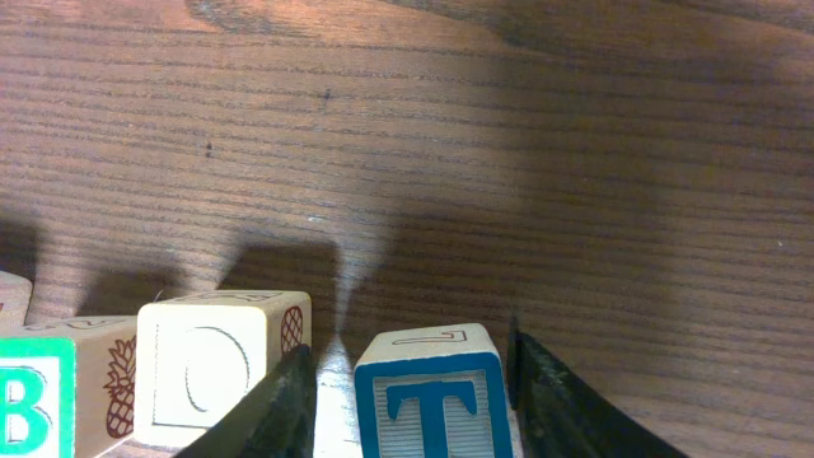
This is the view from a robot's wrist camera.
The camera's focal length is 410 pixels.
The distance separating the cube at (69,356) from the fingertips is 74 millimeters.
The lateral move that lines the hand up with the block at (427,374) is 5 millimeters to the right.
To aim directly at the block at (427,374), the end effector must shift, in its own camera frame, up.
